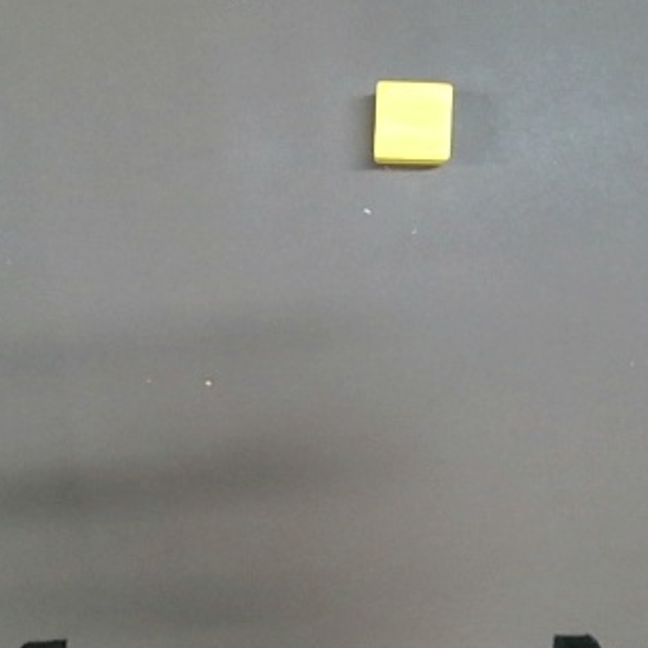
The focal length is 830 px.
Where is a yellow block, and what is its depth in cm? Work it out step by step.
Position in the image: (411, 107)
Opposite edges: (414, 81), (414, 164)
Span in pixels = 164 - 81 = 83 px
True span ≈ 5.3 cm
Depth = focal length · true span / span in pixels = 830 · 5.3 / 83 = 53.0 cm
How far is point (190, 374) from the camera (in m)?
0.616
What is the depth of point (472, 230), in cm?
59.5
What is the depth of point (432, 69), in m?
0.576
